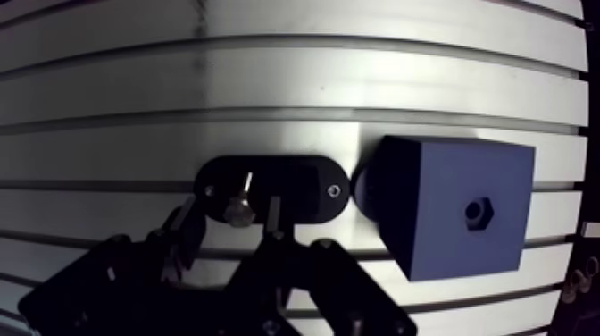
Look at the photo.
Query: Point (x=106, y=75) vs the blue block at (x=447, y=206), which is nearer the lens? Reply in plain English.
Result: Going with the blue block at (x=447, y=206).
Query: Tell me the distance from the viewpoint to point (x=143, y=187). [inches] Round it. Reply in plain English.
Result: Somewhere near 9 inches.
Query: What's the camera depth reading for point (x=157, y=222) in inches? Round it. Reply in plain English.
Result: Its depth is about 9 inches.
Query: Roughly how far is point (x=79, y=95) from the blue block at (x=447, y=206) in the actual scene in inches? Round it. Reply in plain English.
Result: It's about 10 inches.
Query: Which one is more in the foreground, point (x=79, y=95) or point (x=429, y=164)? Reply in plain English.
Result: Point (x=429, y=164) is nearer.
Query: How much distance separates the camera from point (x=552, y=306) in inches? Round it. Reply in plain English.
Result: About 10 inches from the camera.
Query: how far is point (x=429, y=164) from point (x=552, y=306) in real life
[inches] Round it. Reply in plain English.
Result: 10 inches or so.
